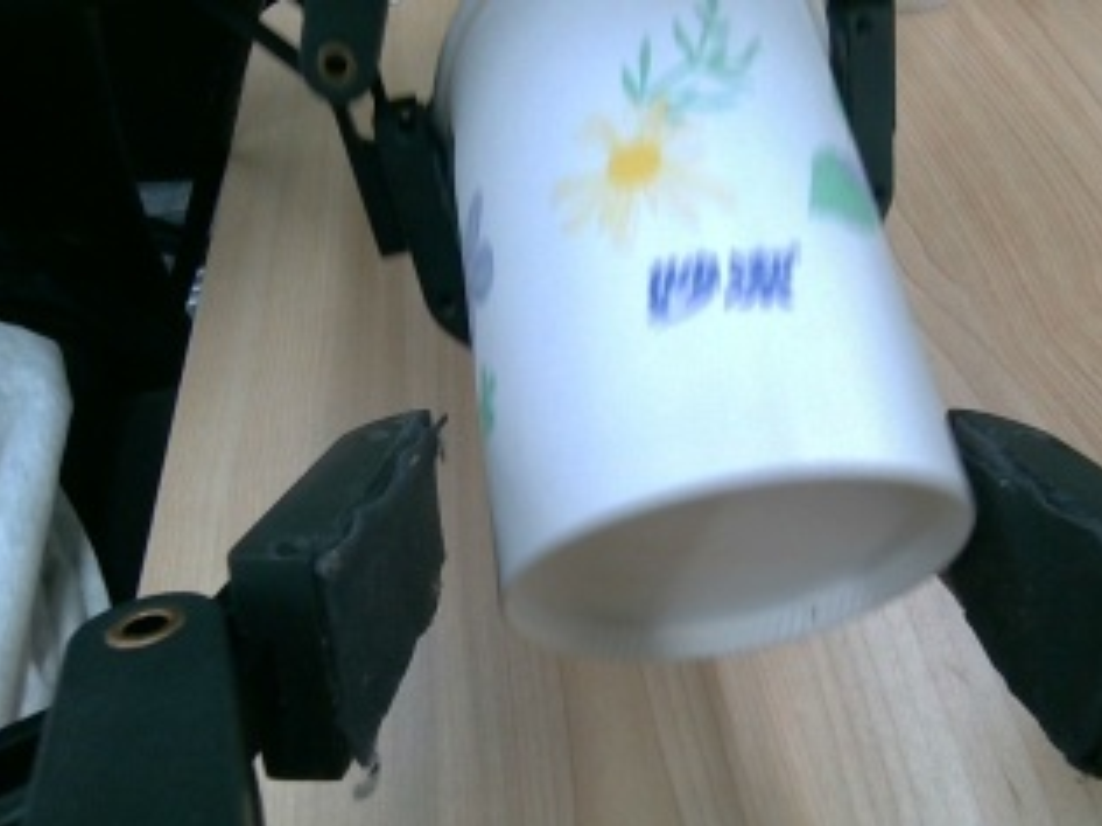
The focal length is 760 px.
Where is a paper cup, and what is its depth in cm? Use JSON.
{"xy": [725, 481], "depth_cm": 7.3}
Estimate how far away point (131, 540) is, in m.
0.274
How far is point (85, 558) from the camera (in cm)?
24.3
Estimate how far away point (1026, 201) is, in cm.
25.1
